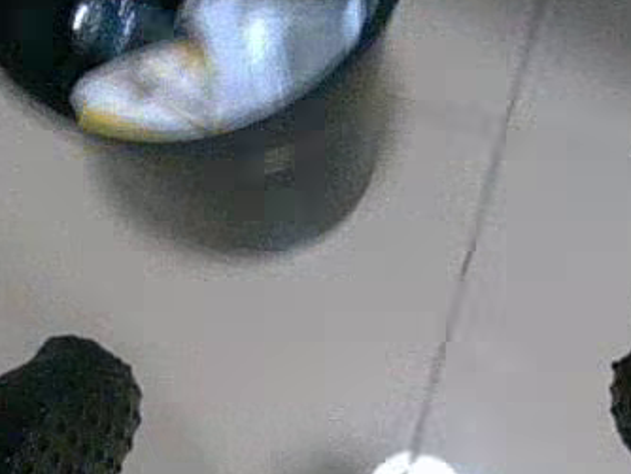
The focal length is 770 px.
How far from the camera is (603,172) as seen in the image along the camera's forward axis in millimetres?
643

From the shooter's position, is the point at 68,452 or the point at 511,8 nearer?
the point at 68,452

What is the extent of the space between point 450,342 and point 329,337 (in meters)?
0.098

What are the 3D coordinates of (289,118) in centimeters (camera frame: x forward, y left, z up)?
(41.5, 1.4, 6.2)

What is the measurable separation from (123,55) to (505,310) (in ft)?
1.131

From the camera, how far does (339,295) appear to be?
2.074ft

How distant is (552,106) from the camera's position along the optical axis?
26.23 inches

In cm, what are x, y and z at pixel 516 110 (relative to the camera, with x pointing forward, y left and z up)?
(66.8, -17.2, 10.7)

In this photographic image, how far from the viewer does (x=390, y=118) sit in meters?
0.677

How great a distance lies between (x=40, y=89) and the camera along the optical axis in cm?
47.3

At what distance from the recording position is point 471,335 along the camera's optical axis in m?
0.612

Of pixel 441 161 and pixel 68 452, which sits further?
pixel 441 161

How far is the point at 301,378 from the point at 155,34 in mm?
280

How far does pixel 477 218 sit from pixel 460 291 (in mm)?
65

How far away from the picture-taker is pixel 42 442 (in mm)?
75

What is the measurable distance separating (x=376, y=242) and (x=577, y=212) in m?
0.166

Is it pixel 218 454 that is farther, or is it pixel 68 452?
pixel 218 454

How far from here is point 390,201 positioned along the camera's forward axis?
65.3cm

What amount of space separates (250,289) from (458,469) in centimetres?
22.1

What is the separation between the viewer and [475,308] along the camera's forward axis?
618 millimetres

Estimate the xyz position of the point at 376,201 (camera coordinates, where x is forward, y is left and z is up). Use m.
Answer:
(0.654, -0.051, 0.029)
